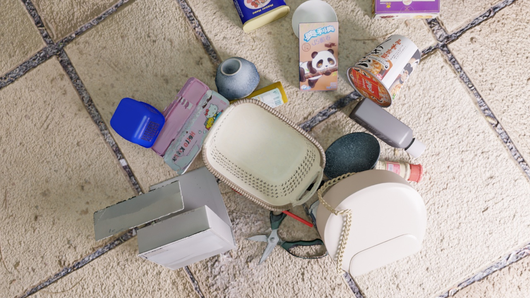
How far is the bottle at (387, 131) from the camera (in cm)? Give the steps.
Opposite edges: (355, 105), (423, 152)
Real span: about 18.2 cm
Span in the image = sqrt((423 - 355)^2 + (152 - 105)^2) = 83 px
Focal length: about 380 px
Distance from the camera = focal length * real span / span in the image = 380 * 18.2 / 83 = 83.3 cm
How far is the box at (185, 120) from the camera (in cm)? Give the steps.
Opposite edges: (215, 91), (165, 162)
Real span: about 20.2 cm
Span in the image = sqrt((215 - 165)^2 + (162 - 91)^2) = 87 px
Distance from the camera = focal length * real span / span in the image = 380 * 20.2 / 87 = 88.2 cm
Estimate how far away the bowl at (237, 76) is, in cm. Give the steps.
Opposite edges: (214, 79), (259, 79)
Real span: about 10.3 cm
Span in the image = 259 - 214 = 45 px
Distance from the camera = focal length * real span / span in the image = 380 * 10.3 / 45 = 87.0 cm
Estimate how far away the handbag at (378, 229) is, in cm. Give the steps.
Opposite edges: (316, 222), (426, 222)
Real span: about 22.3 cm
Span in the image = 426 - 316 = 110 px
Distance from the camera = focal length * real span / span in the image = 380 * 22.3 / 110 = 77.0 cm
